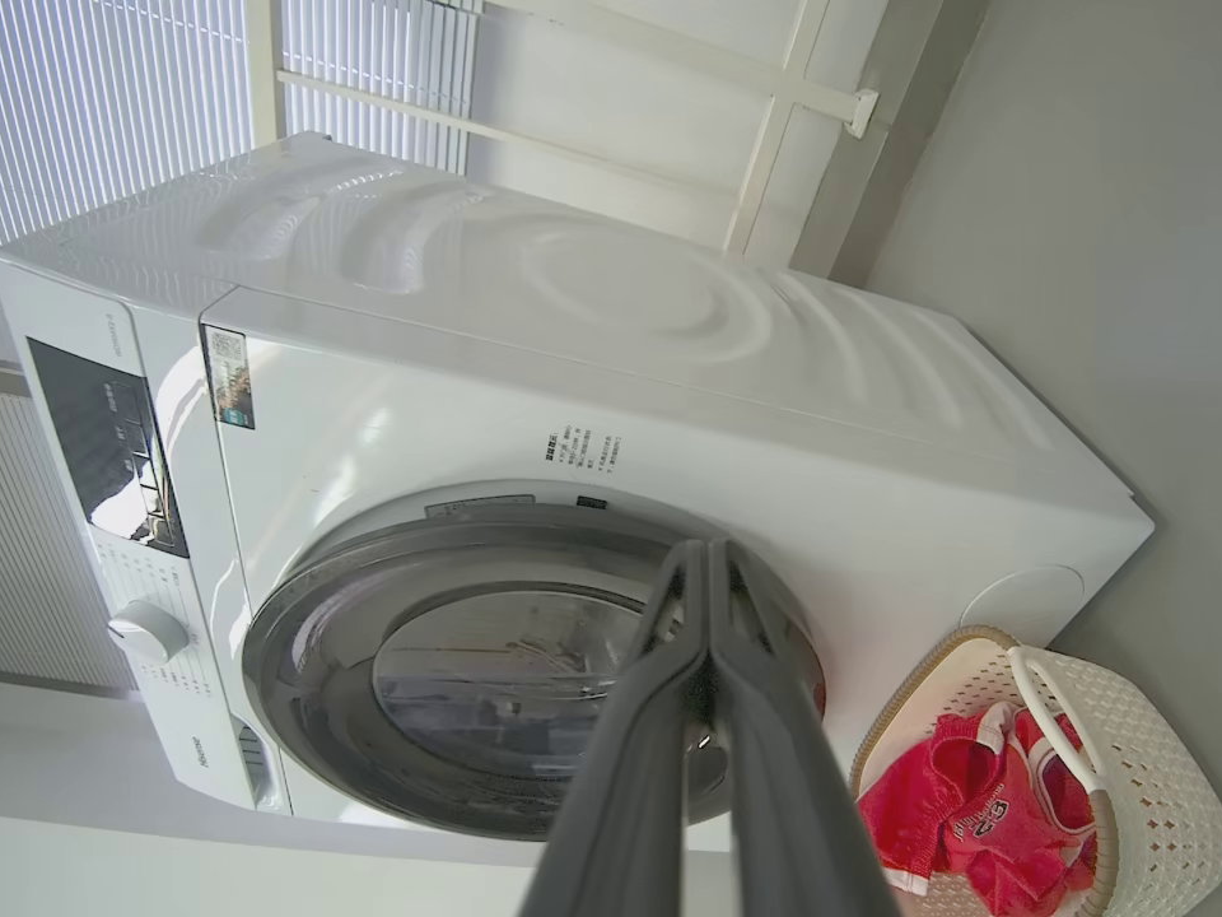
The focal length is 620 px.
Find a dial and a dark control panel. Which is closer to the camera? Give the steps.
Dial: pixel (147, 632), depth ≈ 50.9 cm
Dark control panel: pixel (111, 447), depth ≈ 42.4 cm
Depths: 42.4 < 50.9
Closer to the camera: dark control panel
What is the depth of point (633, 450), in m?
0.437
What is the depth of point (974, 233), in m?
0.883
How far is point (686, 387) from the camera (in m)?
0.468
